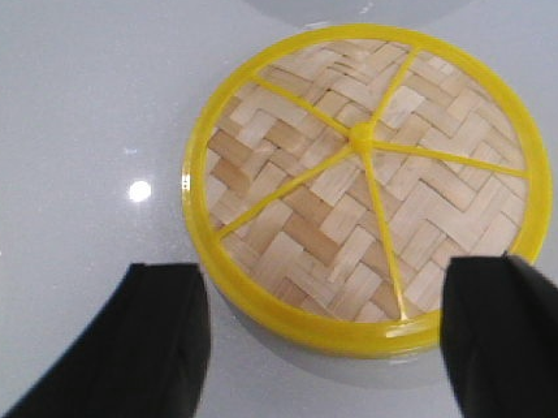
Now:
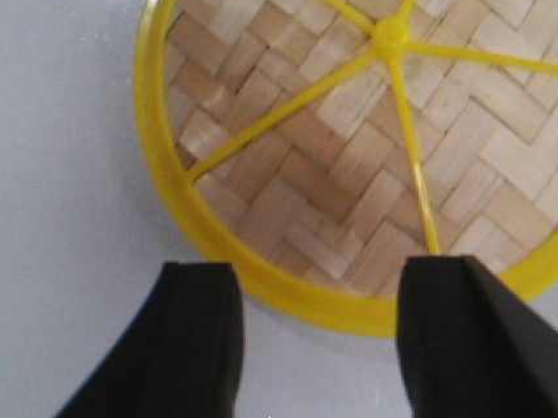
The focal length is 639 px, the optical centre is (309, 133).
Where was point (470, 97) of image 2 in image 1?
[419, 179]
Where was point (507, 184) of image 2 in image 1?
[449, 239]
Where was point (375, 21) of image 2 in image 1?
[351, 128]
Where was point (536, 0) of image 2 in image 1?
[464, 121]
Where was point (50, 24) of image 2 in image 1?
[123, 143]
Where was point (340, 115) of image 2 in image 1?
[327, 189]
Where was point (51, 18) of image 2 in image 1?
[124, 139]
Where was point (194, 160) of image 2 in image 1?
[222, 224]
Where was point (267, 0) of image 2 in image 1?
[278, 119]
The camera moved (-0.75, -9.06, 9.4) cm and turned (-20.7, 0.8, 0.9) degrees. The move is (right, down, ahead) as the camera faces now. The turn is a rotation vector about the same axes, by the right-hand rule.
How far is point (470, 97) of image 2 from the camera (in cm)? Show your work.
Match in image 1: (419, 179)
Lens distortion: small
Corrected for the turn = (419, 179) rotated by (20.7, -0.8, -0.9) degrees = (413, -59)
Shift in y = -59 - 97 = -156 px
Pixels from centre = -59 - 133 = -192 px
Depth = (focal length * move down - pixels from centre * move ahead) / shift = (639 * (-9.06) - (-192) * 9.4) / (-156) = (-5789.34 - (-1804.8)) / (-156) = -3984.54 / (-156) = 25.5 cm
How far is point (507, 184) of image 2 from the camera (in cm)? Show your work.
Match in image 1: (449, 239)
Lens distortion: small
Corrected for the turn = (449, 239) rotated by (20.7, -0.8, -0.9) degrees = (440, 3)
Shift in y = 3 - 184 = -181 px
Pixels from centre = 3 - 133 = -130 px
Depth = (focal length * move down - pixels from centre * move ahead) / shift = (639 * (-9.06) - (-130) * 9.4) / (-181) = (-5789.34 - (-1222)) / (-181) = -4567.34 / (-181) = 25.2 cm
